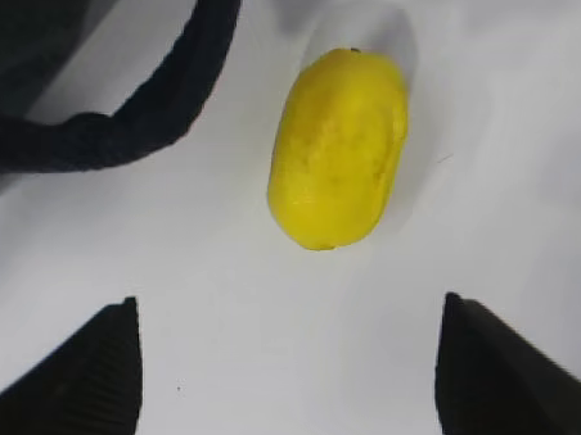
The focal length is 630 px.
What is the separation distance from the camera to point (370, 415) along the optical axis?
0.811 ft

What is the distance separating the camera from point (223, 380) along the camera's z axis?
0.250 m

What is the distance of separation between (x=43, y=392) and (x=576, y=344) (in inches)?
8.29

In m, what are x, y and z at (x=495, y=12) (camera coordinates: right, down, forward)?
(0.075, -0.075, 0.230)

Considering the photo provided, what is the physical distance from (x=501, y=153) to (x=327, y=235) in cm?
8.4

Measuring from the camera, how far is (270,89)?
0.780 ft

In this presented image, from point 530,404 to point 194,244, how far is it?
178mm

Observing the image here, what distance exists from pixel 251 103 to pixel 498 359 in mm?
166

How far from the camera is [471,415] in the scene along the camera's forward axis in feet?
0.340

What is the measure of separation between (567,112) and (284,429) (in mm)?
161

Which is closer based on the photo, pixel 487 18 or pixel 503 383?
pixel 503 383

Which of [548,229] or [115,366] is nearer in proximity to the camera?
[115,366]

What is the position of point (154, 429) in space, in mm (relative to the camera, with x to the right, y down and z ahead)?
(-54, 84, 253)

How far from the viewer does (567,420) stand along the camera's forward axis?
0.079 metres

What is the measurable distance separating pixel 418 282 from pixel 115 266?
0.388ft

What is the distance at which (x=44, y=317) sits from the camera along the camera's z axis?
0.252 meters

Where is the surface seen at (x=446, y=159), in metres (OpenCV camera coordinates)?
(0.059, -0.022, 0.236)

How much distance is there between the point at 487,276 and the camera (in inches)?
9.45

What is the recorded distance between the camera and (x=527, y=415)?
83 mm

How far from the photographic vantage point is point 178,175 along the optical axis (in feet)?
0.800
